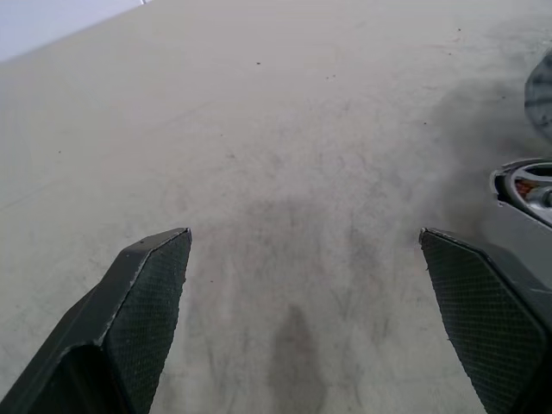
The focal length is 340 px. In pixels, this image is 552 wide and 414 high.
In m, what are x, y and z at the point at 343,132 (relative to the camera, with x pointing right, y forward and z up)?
(0.050, 0.253, 0.058)

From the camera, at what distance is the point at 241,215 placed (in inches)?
8.74

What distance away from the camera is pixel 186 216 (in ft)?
0.757

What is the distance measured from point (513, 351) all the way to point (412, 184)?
0.519 feet

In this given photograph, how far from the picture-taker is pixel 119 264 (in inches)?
2.85

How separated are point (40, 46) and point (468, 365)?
656 millimetres

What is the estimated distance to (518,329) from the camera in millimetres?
62

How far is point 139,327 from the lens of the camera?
0.068m

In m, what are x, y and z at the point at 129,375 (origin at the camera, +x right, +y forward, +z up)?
(-0.028, 0.063, -0.031)

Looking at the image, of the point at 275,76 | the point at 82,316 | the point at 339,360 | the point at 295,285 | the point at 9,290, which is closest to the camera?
the point at 82,316

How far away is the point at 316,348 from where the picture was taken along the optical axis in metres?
0.159

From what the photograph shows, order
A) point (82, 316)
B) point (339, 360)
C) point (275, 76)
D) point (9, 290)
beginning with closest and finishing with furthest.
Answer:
point (82, 316) → point (339, 360) → point (9, 290) → point (275, 76)

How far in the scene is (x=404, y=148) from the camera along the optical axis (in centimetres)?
23.1

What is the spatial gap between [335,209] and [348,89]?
0.422 feet

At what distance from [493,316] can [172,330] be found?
7.5 centimetres

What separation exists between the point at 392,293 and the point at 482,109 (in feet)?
0.528

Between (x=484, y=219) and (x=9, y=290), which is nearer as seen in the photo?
(x=484, y=219)

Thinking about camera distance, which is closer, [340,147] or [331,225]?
[331,225]

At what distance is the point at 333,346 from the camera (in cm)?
15.9

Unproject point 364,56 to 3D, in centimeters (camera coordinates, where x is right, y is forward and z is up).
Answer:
(8.1, 31.2, 14.3)

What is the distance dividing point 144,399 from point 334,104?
25.3 centimetres

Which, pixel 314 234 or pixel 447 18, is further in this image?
pixel 447 18

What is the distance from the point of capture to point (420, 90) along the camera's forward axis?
10.48 inches
